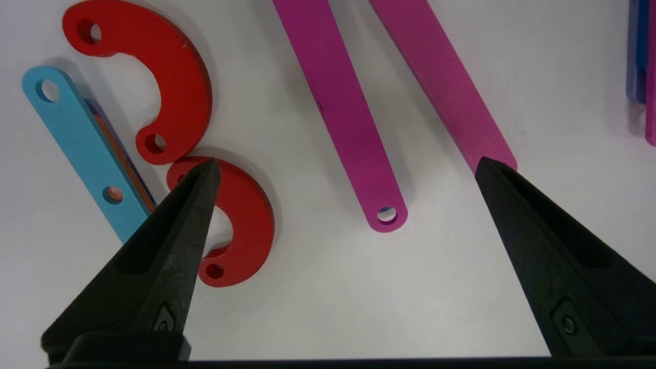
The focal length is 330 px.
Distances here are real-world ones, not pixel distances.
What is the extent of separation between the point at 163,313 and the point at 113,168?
0.336 ft

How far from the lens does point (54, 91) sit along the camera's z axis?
0.468 feet

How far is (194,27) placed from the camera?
0.140 meters

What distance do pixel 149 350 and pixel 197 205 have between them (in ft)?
0.155

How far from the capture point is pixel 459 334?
19.6cm

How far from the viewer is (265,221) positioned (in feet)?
0.536

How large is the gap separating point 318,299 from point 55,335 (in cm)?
14.1

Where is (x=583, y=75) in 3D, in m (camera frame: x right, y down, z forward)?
(0.114, -0.047, 0.144)

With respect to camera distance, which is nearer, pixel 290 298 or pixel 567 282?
pixel 567 282

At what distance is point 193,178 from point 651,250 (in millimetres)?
229

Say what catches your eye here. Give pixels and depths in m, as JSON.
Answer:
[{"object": "red curve", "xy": [251, 220], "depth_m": 0.163}]

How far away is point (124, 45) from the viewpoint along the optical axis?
5.33 inches

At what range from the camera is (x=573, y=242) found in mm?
81

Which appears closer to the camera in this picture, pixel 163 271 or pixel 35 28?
pixel 163 271

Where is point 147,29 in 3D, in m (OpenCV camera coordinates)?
(-0.072, -0.062, 0.133)

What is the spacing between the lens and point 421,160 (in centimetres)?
15.9

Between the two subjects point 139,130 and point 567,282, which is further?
point 139,130

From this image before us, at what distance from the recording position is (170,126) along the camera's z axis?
14.7cm
